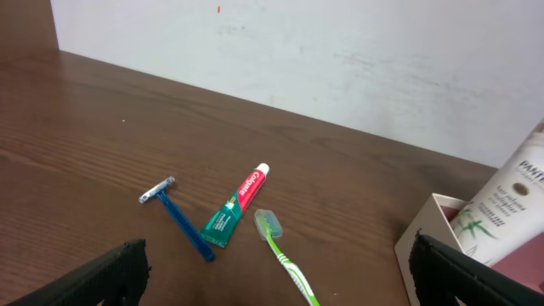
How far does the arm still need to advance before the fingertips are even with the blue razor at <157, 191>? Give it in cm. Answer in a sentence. The approach-axis offset between the TCP and the blue razor at <157, 191> is 19.8 centimeters.
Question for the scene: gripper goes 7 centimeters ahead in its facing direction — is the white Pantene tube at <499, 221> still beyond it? yes
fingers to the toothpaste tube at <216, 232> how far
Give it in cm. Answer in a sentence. The toothpaste tube at <216, 232> lies roughly 21.1 centimeters from the fingertips.
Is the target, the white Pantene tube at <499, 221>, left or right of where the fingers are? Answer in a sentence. The lateral correction needed for the white Pantene tube at <499, 221> is to the right.
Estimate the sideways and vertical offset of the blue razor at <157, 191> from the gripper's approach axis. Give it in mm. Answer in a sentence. It's 136 millimeters to the left and 110 millimeters down in the gripper's frame.
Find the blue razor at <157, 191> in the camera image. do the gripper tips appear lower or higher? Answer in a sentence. The gripper tips are lower in the camera image.
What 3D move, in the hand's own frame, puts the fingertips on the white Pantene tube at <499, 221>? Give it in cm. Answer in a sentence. Go 19.0 centimeters to the right, 8.0 centimeters down and 11.1 centimeters forward.
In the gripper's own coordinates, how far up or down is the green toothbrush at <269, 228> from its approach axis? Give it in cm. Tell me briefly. Move the gripper 13.9 centimeters down.
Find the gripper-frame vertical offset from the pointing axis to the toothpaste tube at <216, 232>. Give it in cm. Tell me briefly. The gripper should go 13.1 centimeters down.
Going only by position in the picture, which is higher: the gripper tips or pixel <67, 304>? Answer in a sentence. The gripper tips are higher in the picture.
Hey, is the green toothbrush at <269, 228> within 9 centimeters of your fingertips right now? no
